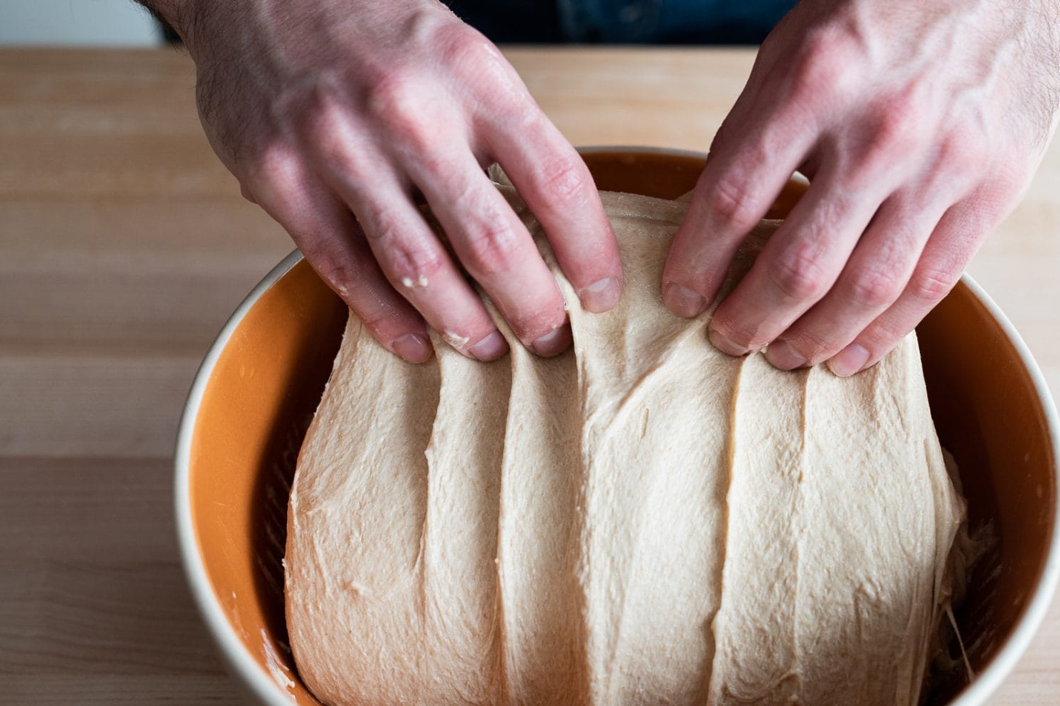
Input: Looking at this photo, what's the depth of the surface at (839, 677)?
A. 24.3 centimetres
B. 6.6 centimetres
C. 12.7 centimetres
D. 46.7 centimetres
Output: D
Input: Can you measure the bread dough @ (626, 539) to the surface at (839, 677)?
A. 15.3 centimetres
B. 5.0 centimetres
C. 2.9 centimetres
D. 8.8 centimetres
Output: D
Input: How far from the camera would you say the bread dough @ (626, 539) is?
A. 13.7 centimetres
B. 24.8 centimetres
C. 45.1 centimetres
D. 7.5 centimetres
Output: C
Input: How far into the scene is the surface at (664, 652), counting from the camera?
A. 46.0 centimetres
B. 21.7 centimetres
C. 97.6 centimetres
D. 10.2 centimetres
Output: A
